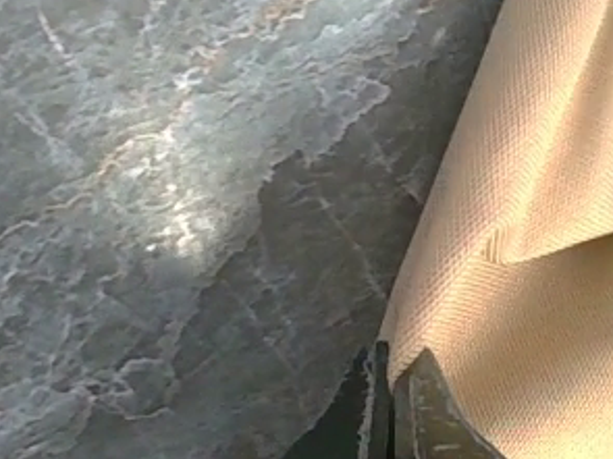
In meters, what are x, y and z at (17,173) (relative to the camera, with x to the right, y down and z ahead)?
(-0.041, -0.008, 0.134)

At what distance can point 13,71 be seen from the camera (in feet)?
0.43

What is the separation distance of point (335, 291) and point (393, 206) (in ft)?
0.06

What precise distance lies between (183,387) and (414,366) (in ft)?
0.14

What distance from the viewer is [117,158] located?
0.459ft

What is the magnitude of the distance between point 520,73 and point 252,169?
0.155ft

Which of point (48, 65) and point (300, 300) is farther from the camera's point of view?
point (300, 300)

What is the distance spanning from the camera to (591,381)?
152 millimetres

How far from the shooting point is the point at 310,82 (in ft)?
0.50

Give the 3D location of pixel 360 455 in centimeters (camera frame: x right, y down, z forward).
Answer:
(0.6, 2.4, 9.6)

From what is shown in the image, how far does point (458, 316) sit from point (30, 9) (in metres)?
0.08

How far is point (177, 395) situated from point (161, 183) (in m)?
0.04

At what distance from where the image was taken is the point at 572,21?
0.491 feet

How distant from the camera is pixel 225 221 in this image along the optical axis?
14.9 cm

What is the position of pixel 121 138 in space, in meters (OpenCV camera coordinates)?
(-0.027, -0.014, 0.140)

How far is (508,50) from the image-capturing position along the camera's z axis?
0.15m

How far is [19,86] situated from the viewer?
0.434 ft

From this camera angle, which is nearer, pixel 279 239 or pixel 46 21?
pixel 46 21

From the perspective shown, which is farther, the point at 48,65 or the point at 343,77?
the point at 343,77

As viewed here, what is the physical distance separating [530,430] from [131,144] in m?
0.08

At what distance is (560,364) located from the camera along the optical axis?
0.501 feet
